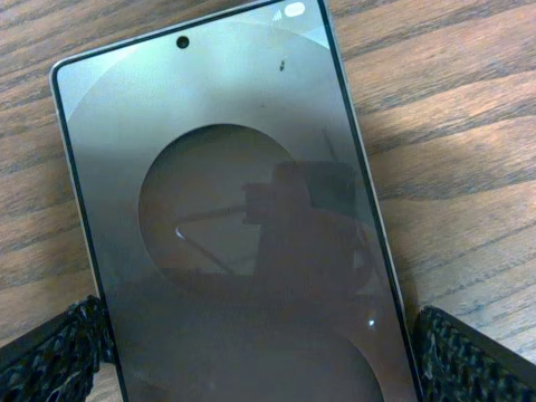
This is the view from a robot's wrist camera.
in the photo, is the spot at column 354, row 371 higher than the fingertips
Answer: No.
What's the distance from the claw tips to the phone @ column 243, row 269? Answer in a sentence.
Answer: Measured at the fingertips, my distance to the phone @ column 243, row 269 is 16 mm.
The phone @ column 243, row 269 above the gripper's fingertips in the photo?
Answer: Yes.
